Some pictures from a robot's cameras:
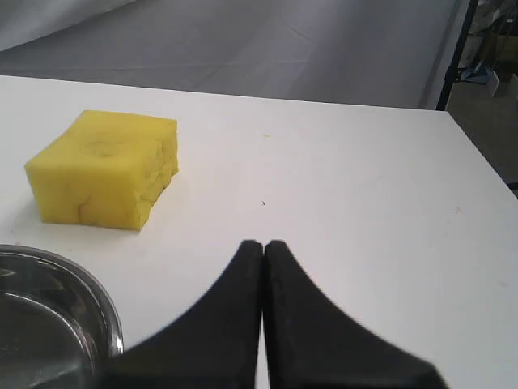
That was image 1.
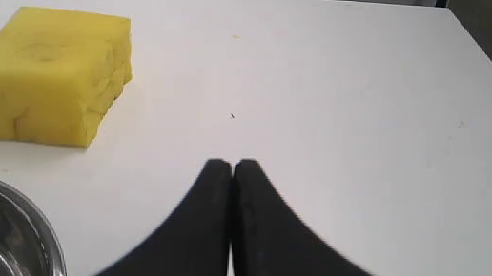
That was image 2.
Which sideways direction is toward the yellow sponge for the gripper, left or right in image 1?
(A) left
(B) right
(A)
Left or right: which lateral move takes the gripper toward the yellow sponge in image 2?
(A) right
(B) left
(B)
